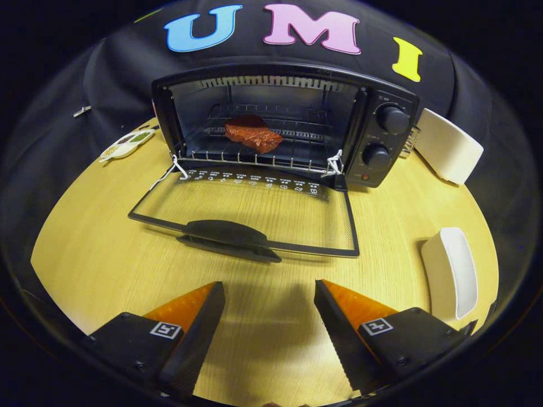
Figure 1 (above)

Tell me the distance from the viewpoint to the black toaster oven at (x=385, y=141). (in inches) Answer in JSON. {"estimate_in": 7.5}
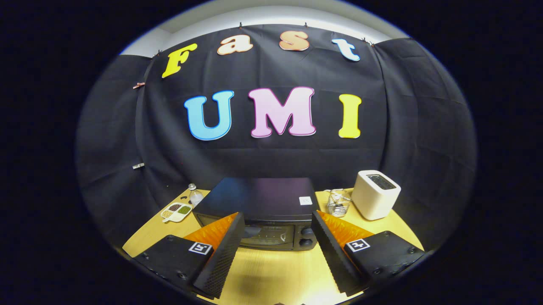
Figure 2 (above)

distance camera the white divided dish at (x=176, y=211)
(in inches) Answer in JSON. {"estimate_in": 19.1}
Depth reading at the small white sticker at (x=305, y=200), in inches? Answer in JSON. {"estimate_in": 12.9}
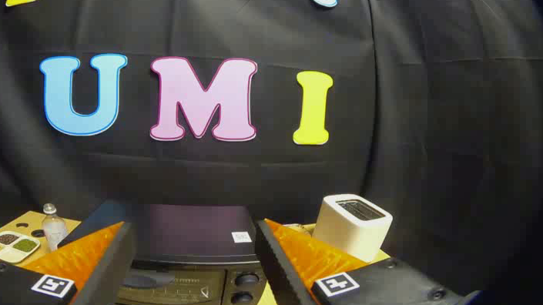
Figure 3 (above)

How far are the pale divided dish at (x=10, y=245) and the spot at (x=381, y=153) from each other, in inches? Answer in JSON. {"estimate_in": 55.8}
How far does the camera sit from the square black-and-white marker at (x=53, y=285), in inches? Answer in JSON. {"estimate_in": 2.0}
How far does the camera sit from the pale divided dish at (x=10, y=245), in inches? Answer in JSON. {"estimate_in": 13.3}
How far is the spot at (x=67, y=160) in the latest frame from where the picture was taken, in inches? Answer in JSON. {"estimate_in": 25.5}
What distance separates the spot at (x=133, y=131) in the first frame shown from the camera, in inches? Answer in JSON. {"estimate_in": 19.0}
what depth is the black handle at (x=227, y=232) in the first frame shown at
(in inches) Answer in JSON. {"estimate_in": 6.5}
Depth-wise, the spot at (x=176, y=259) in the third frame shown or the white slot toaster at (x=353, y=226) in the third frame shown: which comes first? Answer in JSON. {"estimate": "spot at (x=176, y=259) in the third frame shown"}
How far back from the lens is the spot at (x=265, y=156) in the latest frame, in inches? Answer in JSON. {"estimate_in": 36.2}
